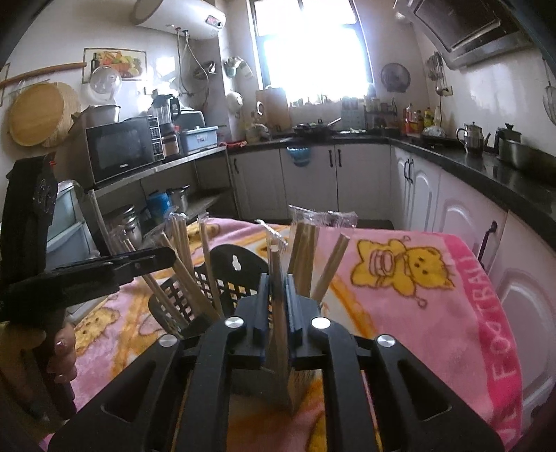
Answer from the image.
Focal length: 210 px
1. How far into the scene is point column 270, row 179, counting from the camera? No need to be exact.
164 cm
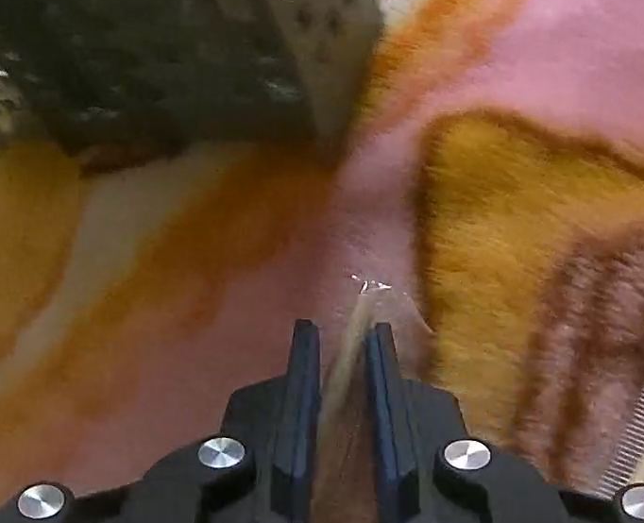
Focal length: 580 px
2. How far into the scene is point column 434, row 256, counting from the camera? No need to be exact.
14 cm
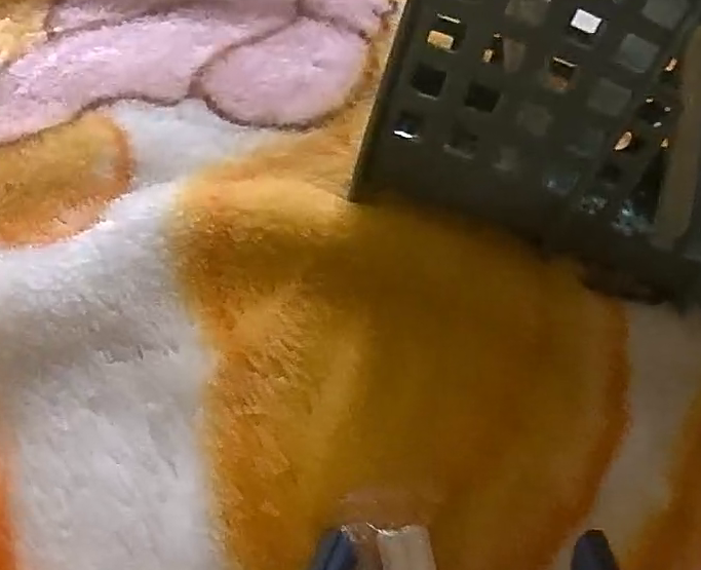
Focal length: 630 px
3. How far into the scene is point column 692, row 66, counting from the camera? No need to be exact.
13 cm
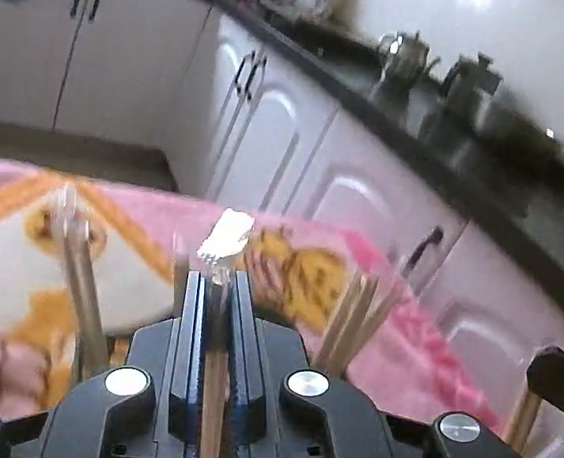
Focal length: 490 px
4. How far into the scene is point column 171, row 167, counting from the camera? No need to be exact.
169 cm
